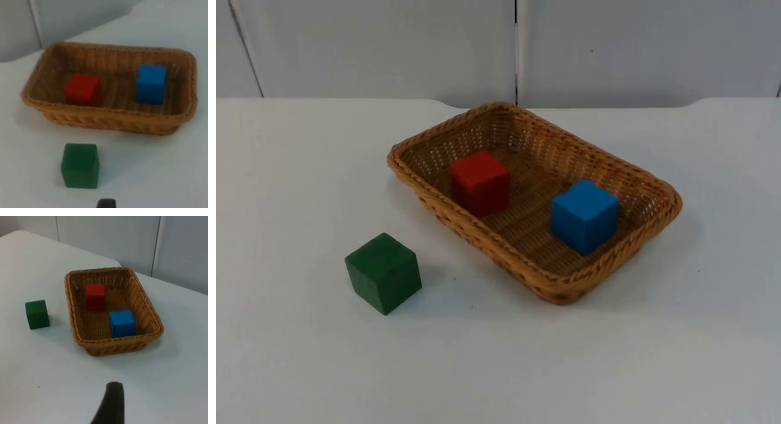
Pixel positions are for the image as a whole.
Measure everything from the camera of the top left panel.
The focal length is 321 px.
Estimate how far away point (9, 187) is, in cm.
50.3
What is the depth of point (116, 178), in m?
0.505
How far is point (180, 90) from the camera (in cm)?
60.3
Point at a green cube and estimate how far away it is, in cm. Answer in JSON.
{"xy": [80, 166], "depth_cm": 46.2}
